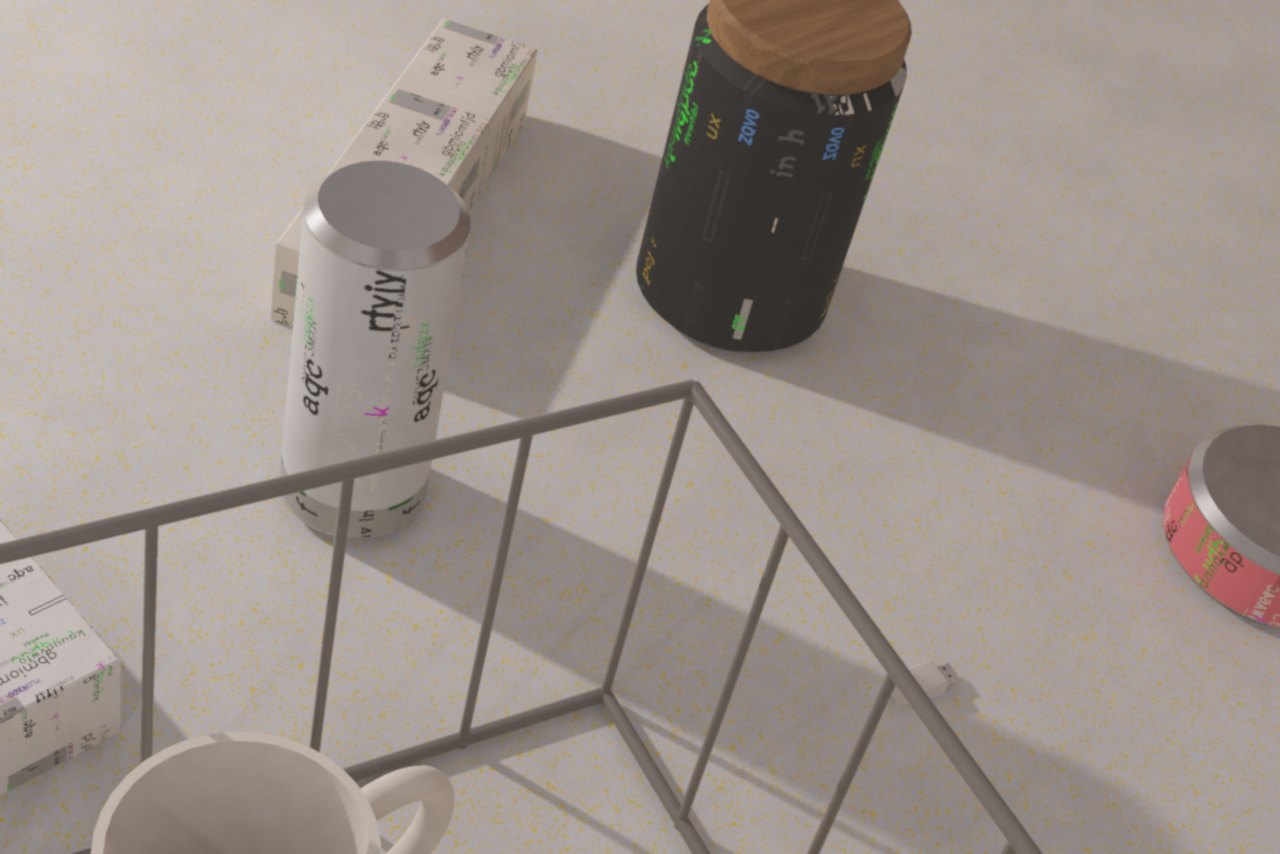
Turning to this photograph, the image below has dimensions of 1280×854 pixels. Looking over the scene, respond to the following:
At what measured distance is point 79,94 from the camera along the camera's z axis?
2.771ft

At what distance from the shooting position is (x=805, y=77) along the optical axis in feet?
2.326

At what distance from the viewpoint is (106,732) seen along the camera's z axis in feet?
2.011

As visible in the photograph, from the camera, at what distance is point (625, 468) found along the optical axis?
0.745 meters

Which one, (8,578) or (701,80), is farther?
(701,80)

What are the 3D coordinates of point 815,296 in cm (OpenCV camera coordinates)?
(7.1, -5.3, 79.1)

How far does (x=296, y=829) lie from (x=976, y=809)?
9.37 inches

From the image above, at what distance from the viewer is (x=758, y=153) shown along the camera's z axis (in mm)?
731

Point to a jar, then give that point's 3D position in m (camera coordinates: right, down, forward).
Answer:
(769, 165), at (0.049, -0.098, 0.733)

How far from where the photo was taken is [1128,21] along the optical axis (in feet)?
3.487

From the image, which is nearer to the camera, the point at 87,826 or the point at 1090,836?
the point at 87,826

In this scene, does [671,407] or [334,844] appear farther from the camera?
[671,407]

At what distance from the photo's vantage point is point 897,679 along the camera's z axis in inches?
19.58

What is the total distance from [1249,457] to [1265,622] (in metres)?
0.066

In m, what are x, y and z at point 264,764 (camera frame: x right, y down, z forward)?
(-0.103, 0.093, 0.537)

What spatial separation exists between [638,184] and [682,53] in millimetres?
113

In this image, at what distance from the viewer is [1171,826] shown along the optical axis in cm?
67.2

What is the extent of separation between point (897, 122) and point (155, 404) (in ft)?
1.329
